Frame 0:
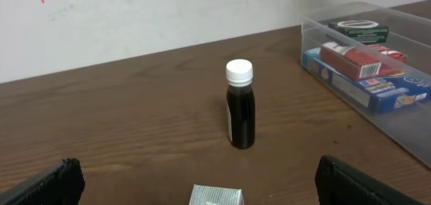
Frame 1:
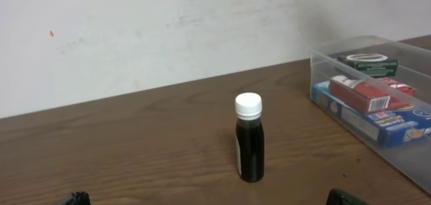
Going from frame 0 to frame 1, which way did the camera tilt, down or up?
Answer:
up
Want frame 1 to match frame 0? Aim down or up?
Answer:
down
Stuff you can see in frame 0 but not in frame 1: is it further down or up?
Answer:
down
